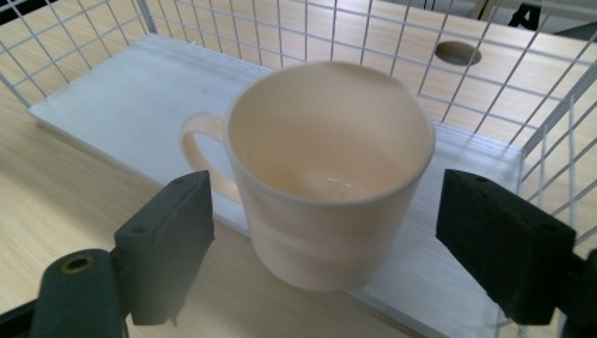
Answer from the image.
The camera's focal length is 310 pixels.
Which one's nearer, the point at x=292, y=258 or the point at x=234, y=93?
point at x=292, y=258
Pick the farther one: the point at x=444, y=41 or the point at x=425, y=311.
point at x=444, y=41
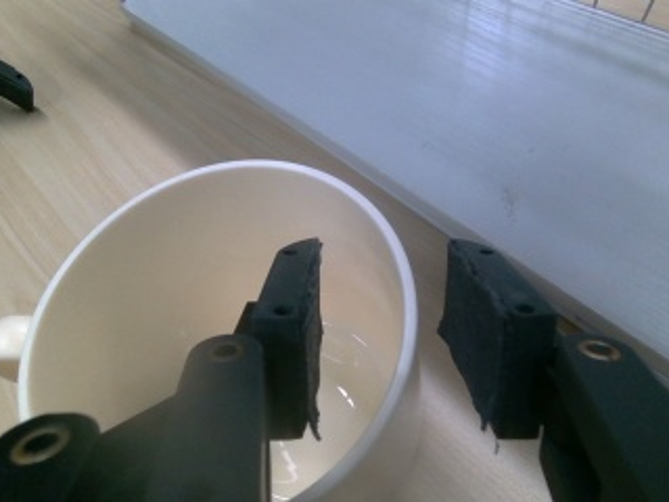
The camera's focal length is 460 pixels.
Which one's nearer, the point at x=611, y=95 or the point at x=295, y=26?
point at x=611, y=95
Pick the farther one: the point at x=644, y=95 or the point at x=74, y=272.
point at x=644, y=95
